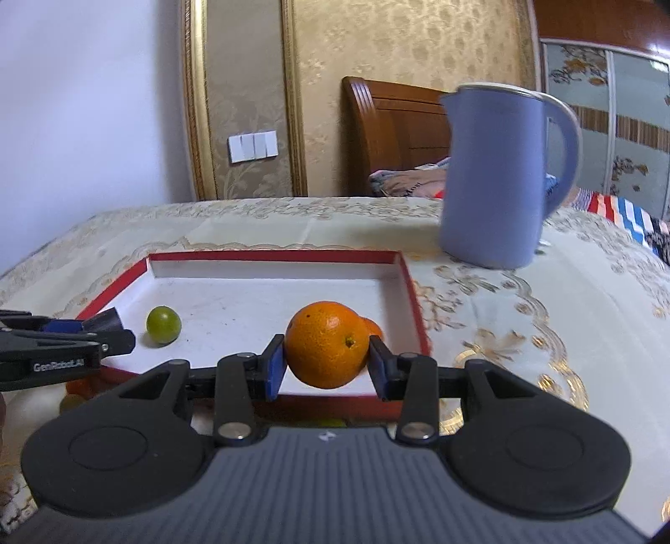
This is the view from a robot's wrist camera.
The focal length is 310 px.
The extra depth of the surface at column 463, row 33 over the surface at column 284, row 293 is one thousand ninety-four millimetres.
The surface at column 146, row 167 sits eight hundred seventy-nine millimetres from the camera.
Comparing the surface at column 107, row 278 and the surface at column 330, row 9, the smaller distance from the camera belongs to the surface at column 107, row 278.
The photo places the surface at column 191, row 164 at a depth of eight hundred ninety-one millimetres.
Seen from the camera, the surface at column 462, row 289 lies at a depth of three hundred seventeen millimetres.
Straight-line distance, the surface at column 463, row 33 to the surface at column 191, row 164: one thousand eight hundred eight millimetres.
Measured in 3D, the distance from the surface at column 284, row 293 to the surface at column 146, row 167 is eight hundred fifty-eight millimetres.
